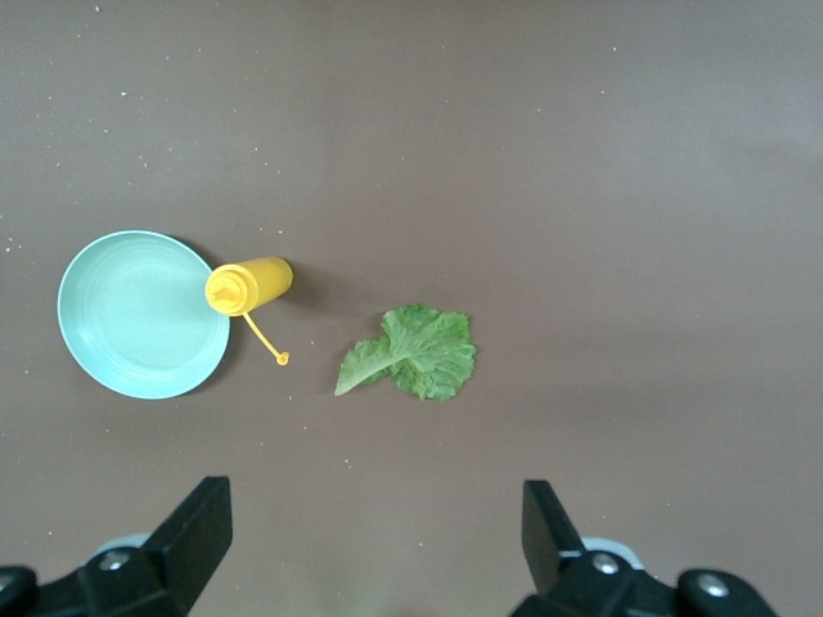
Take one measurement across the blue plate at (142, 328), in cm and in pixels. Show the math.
True size ≈ 19.9 cm
Edges: (110, 234), (172, 396)
Apparent size = √((172 − 110)² + (396 − 234)²) = 173 px
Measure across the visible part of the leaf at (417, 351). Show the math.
True size ≈ 14.7 cm
Edges: (352, 349), (475, 354)
Apparent size = √((475 − 352)² + (354 − 349)²) = 123 px
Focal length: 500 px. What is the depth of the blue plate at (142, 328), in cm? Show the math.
Distance from the camera = focal length × true size / apparent size = 500 × 19.9 / 173 = 57.5 cm
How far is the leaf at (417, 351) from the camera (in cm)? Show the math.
Distance from the camera = focal length × true size / apparent size = 500 × 14.7 / 123 = 59.8 cm
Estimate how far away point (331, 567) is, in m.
0.658
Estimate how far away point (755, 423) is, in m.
0.620
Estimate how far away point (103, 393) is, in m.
0.614
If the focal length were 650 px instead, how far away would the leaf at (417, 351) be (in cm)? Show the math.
Distance from the camera = focal length × true size / apparent size = 650 × 14.7 / 123 = 77.7 cm
